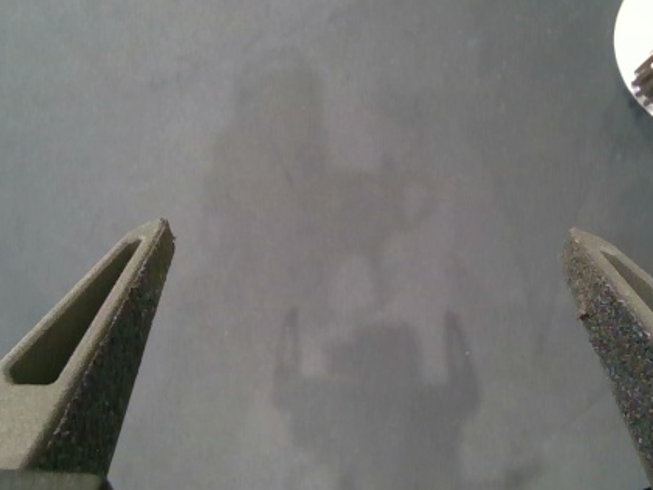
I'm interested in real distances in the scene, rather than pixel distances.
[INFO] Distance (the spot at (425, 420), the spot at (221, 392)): 13.9 cm
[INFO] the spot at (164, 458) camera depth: 34.1 cm
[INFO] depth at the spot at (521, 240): 34.1 cm
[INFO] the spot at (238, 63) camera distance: 36.9 cm
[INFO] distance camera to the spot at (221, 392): 34.4 cm
